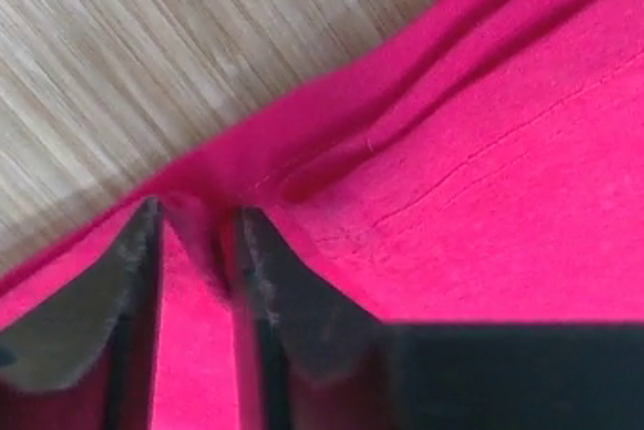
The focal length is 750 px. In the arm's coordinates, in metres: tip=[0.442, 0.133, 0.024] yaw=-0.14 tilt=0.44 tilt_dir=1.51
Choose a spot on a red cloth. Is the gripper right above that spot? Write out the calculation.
Red cloth: at (584, 143)
Spot straight below the gripper: (202, 204)
Error right in the image: about 0.078 m
Error up in the image: about 0.014 m
Image right, in the arm's axes = (cos(yaw), sin(yaw)) = (cos(-0.14), sin(-0.14)) = (0.990, -0.140)
Image up, in the arm's axes = (-sin(yaw), cos(yaw)) = (0.140, 0.990)
Move = error right * image right + error up * image up = 0.078 * (0.990, -0.140) + 0.014 * (0.140, 0.990) = (0.079, 0.003) m
New position = tip + move = (0.442, 0.133) + (0.079, 0.003) = (0.521, 0.136) m
Distance to move = sqrt(0.079^2 + 0.003^2) = 0.079 m
Lined up (within 0.02 m)? 0.079 >= 0.02, so no
